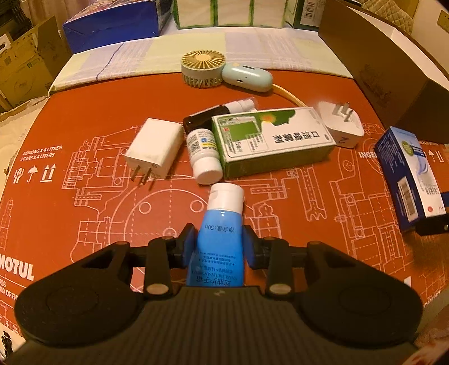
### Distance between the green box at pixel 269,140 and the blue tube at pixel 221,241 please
100 mm

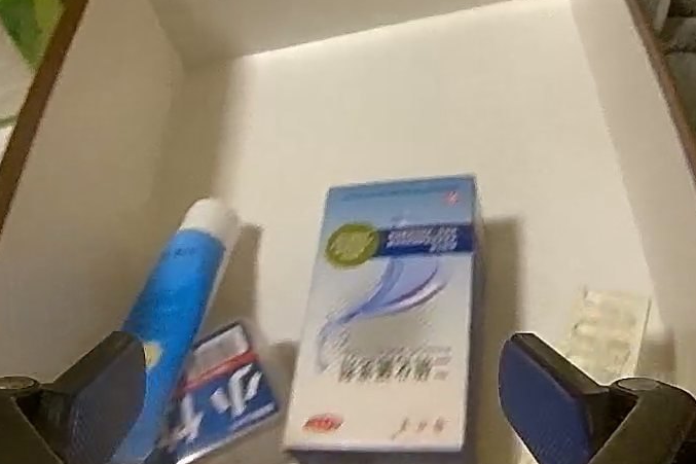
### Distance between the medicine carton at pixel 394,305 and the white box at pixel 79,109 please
173 mm

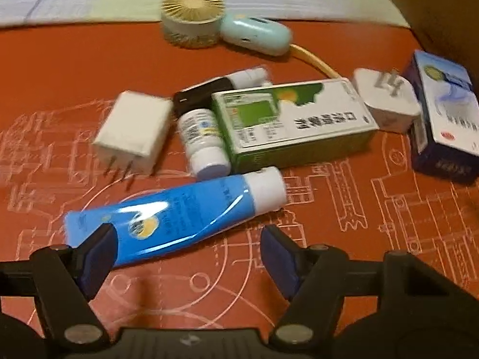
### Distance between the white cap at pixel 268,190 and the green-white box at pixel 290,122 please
56 mm

